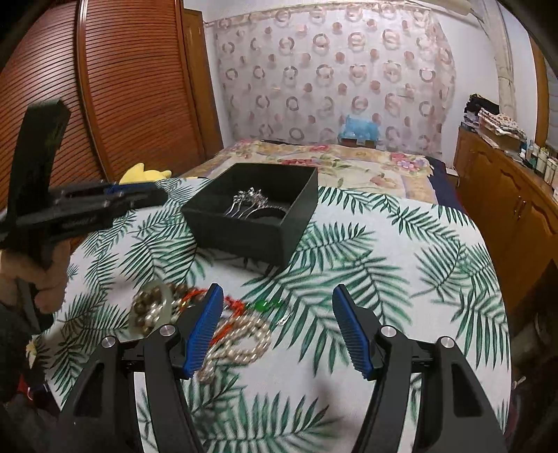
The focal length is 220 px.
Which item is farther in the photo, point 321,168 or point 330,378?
point 321,168

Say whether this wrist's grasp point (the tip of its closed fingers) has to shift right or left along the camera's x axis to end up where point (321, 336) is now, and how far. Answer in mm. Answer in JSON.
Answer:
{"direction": "right", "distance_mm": 35}

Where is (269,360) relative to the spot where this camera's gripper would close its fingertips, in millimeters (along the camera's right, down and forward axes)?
(-8, 62, 20)

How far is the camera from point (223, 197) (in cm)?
29.5

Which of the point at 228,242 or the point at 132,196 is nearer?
the point at 132,196

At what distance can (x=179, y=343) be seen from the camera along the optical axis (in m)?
0.069

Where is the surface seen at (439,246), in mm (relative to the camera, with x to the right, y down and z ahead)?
(198, 14, 208)

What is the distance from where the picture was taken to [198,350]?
0.240ft

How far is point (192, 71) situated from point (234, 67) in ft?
3.053

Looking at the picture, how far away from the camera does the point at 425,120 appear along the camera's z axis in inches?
53.90

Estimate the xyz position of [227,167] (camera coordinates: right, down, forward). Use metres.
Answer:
(-0.286, -0.386, 1.157)

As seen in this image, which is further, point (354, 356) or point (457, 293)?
point (457, 293)

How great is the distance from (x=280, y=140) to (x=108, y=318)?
7.266 ft

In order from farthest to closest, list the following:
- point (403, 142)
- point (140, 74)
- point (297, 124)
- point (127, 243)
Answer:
point (297, 124) → point (403, 142) → point (140, 74) → point (127, 243)

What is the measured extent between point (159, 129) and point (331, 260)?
122.3cm

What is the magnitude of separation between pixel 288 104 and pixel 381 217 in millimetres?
1986

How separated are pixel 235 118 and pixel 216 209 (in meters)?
2.231

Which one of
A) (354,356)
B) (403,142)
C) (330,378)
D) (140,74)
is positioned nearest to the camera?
(354,356)

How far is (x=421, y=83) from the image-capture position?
3.873 feet

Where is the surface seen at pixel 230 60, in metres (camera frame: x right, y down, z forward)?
(-0.497, -1.808, 1.644)

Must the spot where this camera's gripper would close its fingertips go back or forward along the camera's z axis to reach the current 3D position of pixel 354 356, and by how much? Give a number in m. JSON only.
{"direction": "back", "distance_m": 0.056}

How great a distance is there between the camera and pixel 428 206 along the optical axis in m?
0.270

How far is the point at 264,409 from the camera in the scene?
4.64 inches

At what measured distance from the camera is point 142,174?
668 mm

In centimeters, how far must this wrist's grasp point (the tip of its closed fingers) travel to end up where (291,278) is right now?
8.1

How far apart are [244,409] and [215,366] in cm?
4.4

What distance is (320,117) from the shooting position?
5.911ft
